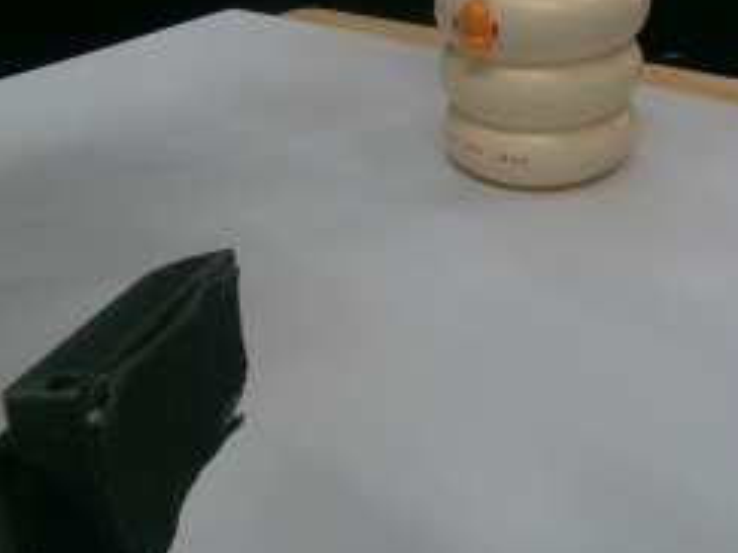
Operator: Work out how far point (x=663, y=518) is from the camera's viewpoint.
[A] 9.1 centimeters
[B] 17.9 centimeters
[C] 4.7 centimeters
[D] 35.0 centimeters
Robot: [B] 17.9 centimeters
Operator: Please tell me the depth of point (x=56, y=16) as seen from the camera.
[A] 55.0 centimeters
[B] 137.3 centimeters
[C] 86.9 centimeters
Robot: [C] 86.9 centimeters
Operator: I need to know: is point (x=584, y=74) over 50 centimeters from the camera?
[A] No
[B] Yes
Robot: [A] No
